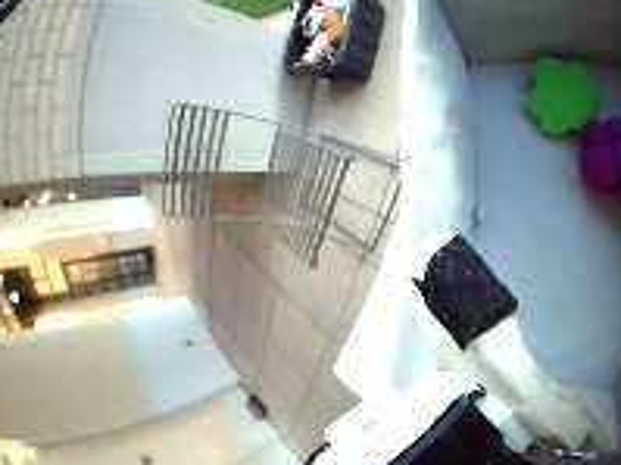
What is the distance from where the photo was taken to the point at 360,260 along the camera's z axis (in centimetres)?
125.9

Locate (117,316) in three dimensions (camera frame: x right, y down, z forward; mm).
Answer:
(-3222, 1457, 3152)

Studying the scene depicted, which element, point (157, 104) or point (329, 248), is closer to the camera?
point (157, 104)

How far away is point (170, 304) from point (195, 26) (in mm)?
4273

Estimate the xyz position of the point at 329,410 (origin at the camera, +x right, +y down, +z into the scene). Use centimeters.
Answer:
(14.9, 142.9, 164.0)

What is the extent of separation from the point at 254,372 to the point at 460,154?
2974 millimetres

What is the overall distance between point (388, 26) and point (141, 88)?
1172 millimetres

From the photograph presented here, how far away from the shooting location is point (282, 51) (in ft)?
3.419

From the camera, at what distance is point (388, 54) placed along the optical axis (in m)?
0.923

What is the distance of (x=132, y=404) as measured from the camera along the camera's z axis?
2.030 metres

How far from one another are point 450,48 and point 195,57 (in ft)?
3.600

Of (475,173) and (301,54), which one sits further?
(301,54)

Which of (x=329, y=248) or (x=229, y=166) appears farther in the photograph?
(x=329, y=248)

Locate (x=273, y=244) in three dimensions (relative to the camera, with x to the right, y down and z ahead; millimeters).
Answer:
(-286, 97, 1807)

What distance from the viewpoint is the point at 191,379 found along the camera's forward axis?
2678 mm

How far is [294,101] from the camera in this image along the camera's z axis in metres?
1.219

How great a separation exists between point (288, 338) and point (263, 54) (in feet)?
6.445

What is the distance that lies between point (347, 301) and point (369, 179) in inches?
27.70

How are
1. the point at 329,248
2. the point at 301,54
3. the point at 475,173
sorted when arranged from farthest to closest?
1. the point at 329,248
2. the point at 301,54
3. the point at 475,173

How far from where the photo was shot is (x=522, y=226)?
0.176 metres

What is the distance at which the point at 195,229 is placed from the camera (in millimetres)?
3113

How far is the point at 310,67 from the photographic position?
954 millimetres

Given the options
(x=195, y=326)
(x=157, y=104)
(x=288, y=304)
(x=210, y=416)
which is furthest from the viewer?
(x=195, y=326)
